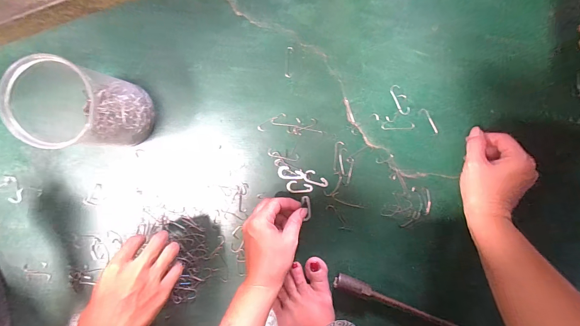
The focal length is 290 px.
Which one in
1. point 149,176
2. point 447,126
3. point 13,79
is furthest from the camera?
point 149,176

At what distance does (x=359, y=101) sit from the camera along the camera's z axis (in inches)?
16.26

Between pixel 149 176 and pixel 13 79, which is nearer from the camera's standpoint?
pixel 13 79

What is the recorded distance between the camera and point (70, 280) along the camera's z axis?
1.514ft

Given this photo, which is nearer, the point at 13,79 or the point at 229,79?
the point at 13,79

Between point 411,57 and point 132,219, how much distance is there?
0.485 m

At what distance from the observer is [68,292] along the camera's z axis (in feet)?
1.538

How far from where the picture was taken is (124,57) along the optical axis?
1.472 feet

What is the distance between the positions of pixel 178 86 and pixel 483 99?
44.1cm

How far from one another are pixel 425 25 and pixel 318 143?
0.720 feet

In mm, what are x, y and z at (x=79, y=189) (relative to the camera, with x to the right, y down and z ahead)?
(-335, 42, 460)

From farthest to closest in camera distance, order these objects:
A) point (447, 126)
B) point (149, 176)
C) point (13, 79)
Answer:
point (149, 176) > point (447, 126) > point (13, 79)

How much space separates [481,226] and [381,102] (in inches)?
7.83

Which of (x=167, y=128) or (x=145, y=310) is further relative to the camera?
(x=167, y=128)

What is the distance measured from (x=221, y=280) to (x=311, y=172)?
0.717 feet

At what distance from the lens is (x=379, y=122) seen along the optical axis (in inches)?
16.17

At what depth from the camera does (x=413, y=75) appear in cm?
40.5

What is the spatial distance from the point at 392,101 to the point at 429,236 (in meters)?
0.196

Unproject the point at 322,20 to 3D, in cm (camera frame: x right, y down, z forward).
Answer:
(4.6, -20.3, 41.4)

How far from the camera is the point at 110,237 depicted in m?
0.463

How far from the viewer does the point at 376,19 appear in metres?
0.403

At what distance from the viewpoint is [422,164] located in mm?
411

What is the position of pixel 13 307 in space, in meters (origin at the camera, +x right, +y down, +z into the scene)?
(-0.452, 0.236, 0.473)
